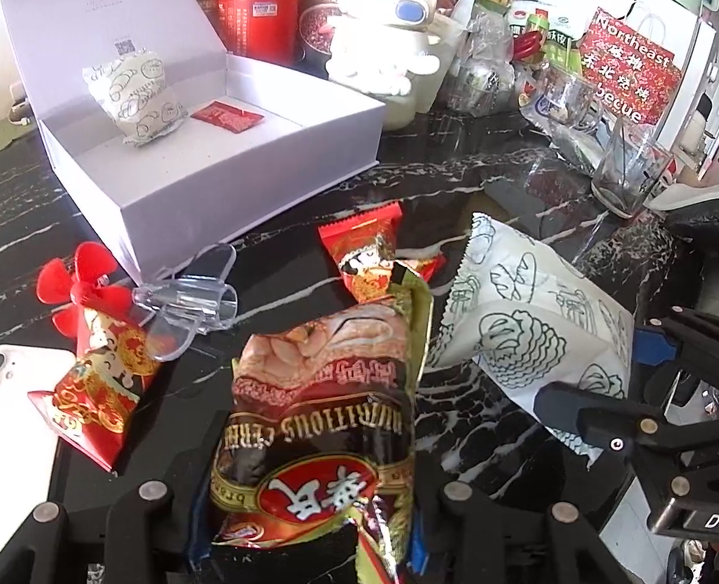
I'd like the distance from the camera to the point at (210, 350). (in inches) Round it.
7 inches

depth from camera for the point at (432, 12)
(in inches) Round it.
11 inches

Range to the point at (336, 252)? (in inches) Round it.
9 inches

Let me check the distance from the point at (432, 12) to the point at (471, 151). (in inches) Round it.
6 inches

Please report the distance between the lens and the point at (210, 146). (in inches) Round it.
12 inches

